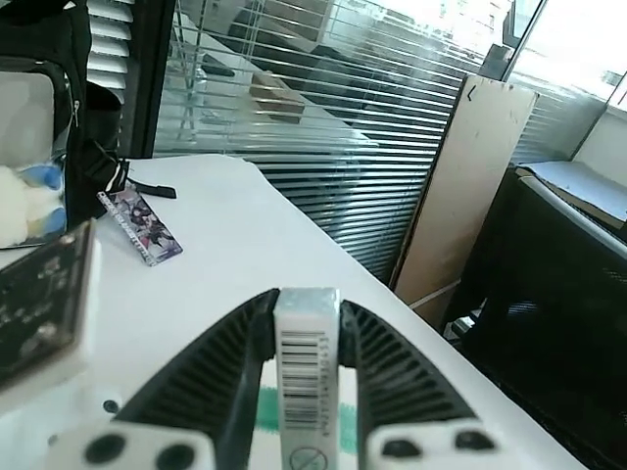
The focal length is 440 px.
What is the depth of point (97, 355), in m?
0.369
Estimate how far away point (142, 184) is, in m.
0.601
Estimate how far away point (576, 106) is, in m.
1.597
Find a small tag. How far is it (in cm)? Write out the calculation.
Location: (142, 228)
Endpoints: (118, 192), (166, 260)
Span in pixels = sqrt((166 - 118)**2 + (260 - 192)**2) = 83 px
Physical span ~ 9.5 cm
Distance from the camera = focal length * physical span / span in pixels = 440 * 9.5 / 83 = 50.4 cm
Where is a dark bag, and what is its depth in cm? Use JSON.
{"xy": [44, 88], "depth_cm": 38.0}
